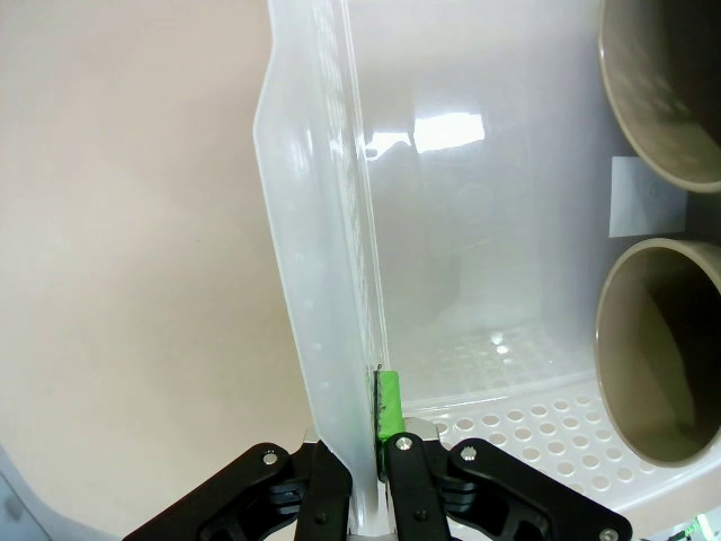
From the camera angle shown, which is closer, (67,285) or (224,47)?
(224,47)

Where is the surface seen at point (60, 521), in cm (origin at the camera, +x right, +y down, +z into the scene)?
(-40.9, 33.4, 37.1)

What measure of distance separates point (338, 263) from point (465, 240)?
4.52 inches

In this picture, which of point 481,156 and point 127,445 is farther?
point 127,445

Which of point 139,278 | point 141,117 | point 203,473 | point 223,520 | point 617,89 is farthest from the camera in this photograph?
point 203,473

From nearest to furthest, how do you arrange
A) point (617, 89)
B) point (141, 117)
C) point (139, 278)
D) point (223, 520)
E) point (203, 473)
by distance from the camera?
point (223, 520)
point (617, 89)
point (141, 117)
point (139, 278)
point (203, 473)

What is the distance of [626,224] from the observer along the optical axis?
177mm

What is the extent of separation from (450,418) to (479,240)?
9.8 cm

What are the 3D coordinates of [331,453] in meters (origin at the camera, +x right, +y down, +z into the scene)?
(-0.007, 0.044, 0.096)

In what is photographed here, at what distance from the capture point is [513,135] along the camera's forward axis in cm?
16.4

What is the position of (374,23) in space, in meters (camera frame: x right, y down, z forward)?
(0.006, -0.109, 0.153)

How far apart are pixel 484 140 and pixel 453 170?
2.0 cm

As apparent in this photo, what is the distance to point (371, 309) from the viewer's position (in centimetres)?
19.3

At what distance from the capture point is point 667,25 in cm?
13.2

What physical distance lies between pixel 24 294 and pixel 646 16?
0.427 m

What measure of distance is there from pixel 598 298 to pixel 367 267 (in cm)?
12.4

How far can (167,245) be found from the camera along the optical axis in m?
0.203

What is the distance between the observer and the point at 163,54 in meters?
0.165

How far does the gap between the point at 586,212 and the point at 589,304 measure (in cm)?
5.1

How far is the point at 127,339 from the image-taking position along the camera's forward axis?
0.230 meters

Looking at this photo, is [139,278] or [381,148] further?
[139,278]

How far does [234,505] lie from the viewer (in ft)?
0.259

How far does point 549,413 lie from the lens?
201mm
